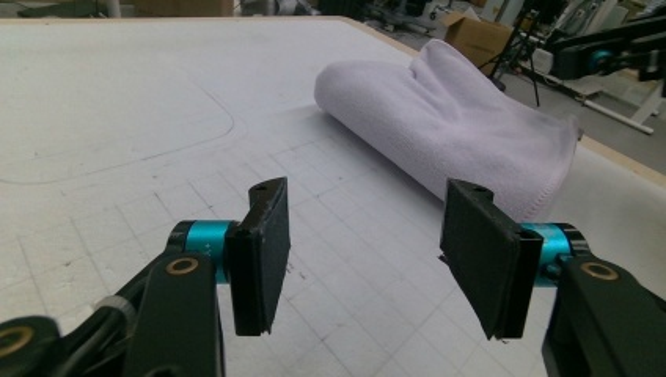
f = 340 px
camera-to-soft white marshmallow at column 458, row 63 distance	Not visible.
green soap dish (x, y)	Not in frame.
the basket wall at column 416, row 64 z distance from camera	Not in the image.
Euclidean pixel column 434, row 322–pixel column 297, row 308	6.8 centimeters.
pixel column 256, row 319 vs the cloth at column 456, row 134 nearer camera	Pixel column 256, row 319.
